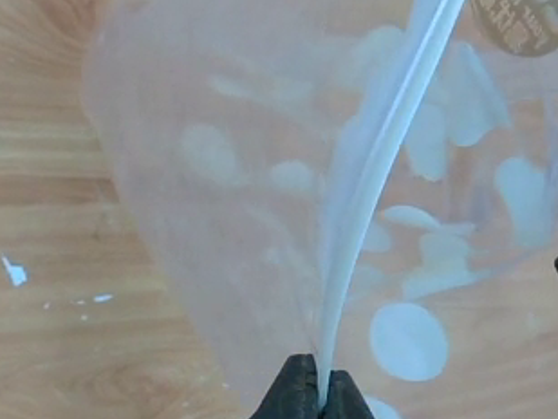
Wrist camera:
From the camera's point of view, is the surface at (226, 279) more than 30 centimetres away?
Yep.
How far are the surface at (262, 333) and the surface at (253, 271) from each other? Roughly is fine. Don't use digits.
Three centimetres.
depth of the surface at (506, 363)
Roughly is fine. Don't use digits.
Forty-six centimetres.
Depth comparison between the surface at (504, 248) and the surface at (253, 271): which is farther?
The surface at (504, 248).
